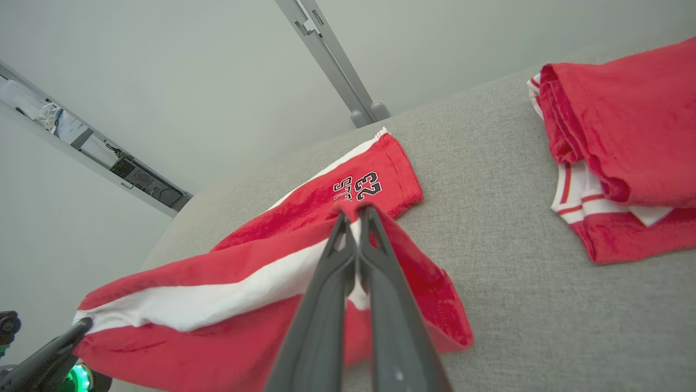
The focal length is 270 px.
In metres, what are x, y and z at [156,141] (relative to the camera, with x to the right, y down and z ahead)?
(-0.767, -0.216, 1.066)

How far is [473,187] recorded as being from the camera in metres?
0.24

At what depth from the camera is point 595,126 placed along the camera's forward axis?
0.597ft

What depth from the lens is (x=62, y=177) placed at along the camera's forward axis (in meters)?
0.83

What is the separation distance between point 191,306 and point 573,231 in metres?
0.26

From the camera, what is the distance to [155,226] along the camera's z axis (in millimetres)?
1031

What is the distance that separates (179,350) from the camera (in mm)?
192

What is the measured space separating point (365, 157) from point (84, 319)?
12.78 inches

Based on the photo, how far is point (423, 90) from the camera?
68.3 cm

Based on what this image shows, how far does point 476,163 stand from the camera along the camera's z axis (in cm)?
25.9

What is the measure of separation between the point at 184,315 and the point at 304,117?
733mm

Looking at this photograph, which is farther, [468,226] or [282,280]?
[468,226]

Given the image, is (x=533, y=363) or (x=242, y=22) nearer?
(x=533, y=363)

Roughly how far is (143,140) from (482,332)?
1326 mm

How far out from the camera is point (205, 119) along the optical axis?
920 mm

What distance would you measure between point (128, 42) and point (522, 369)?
1.07 metres

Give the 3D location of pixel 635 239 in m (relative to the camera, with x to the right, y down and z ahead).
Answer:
(0.172, 0.026, 0.153)

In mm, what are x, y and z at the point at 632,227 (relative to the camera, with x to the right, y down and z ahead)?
(172, 19, 155)

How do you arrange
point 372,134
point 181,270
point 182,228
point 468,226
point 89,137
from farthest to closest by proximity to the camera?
1. point 89,137
2. point 182,228
3. point 372,134
4. point 468,226
5. point 181,270

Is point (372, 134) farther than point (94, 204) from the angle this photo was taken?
No

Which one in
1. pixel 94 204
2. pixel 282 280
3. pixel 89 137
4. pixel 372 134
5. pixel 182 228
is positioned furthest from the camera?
pixel 89 137

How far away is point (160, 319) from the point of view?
0.19 m

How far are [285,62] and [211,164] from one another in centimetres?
62.4
